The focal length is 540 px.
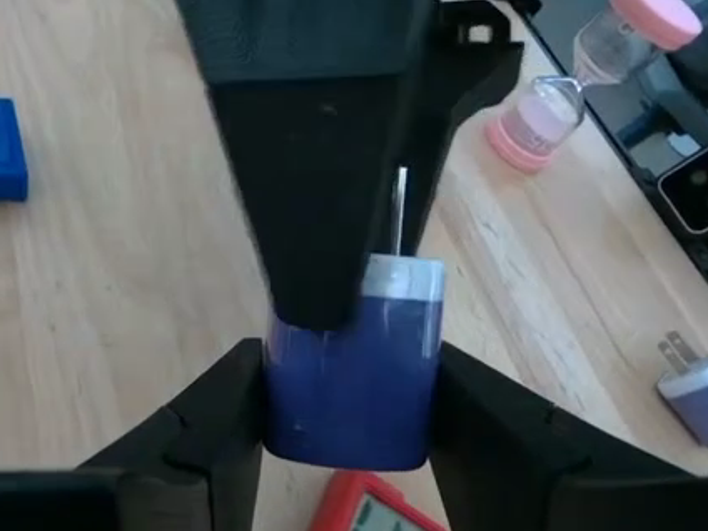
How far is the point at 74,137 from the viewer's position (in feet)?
0.647

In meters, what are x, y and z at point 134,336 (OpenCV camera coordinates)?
(-0.073, 0.024, 0.172)

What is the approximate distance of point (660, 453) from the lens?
262 mm

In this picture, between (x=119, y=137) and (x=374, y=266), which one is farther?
(x=119, y=137)

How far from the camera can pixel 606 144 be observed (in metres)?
0.396

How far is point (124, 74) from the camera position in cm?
22.4

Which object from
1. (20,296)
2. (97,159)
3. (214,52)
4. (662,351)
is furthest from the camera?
(662,351)

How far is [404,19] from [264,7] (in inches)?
0.75

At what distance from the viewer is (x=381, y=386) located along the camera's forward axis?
88mm

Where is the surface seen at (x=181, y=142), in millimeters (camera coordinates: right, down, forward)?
(-73, -52, 220)

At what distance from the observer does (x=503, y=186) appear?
312 millimetres

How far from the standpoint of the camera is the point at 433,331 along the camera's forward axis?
91 mm

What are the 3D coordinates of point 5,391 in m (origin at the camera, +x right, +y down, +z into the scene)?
(-0.101, 0.037, 0.145)

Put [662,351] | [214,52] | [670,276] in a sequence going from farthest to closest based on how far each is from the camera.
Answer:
1. [670,276]
2. [662,351]
3. [214,52]

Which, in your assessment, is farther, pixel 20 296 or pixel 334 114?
pixel 20 296

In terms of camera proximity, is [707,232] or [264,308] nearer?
[264,308]

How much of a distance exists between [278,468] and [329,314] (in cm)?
11.1

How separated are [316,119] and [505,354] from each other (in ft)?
0.640

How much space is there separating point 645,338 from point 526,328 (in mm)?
82

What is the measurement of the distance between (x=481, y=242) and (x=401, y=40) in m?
0.214

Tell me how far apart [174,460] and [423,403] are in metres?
0.045

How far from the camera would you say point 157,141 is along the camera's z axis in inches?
8.47

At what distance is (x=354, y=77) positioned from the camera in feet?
0.243
